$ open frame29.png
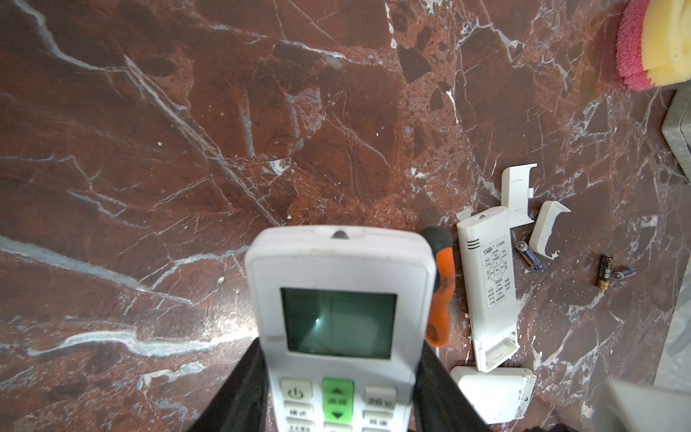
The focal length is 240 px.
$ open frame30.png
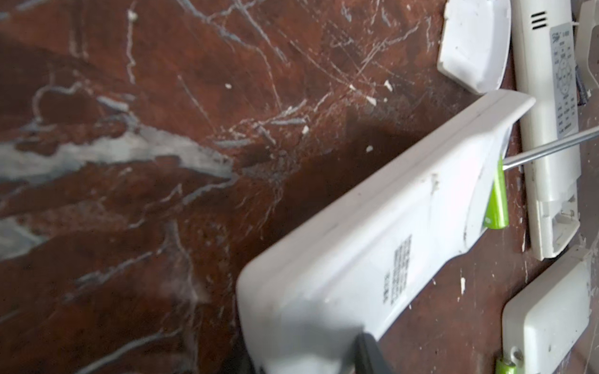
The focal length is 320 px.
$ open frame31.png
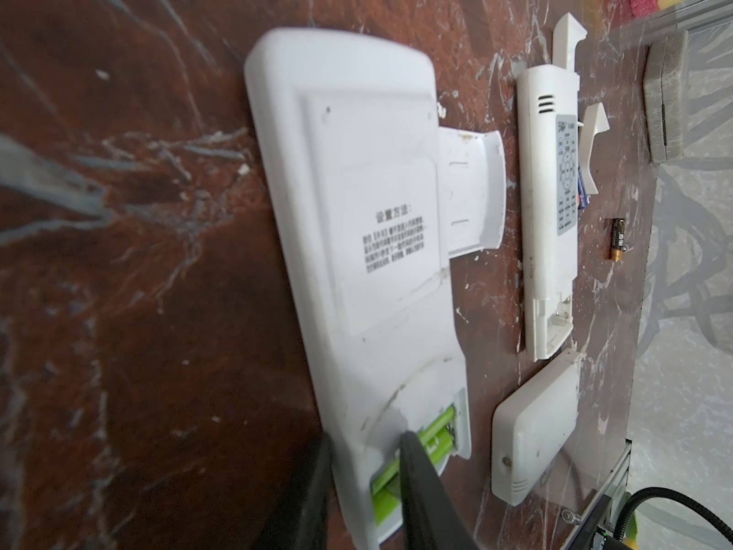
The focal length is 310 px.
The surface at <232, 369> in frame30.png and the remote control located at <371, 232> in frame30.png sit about 5 centimeters from each other.
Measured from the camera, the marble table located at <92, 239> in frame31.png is 6 centimeters away.
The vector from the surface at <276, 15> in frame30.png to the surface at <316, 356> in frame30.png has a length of 9 centimeters.
